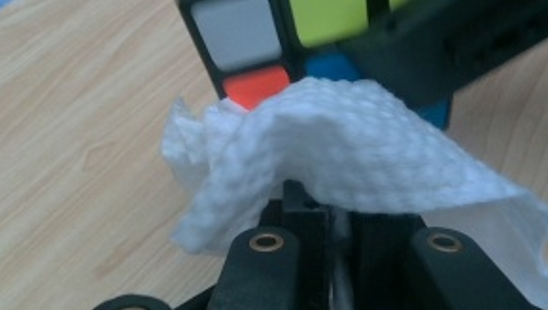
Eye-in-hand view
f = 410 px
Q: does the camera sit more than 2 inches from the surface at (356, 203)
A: Yes.
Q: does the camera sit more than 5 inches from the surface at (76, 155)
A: Yes.
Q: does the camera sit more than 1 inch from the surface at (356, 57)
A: Yes.
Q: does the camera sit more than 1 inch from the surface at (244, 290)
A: Yes.
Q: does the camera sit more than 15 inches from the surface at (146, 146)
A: No.
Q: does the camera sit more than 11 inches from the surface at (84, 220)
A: No.
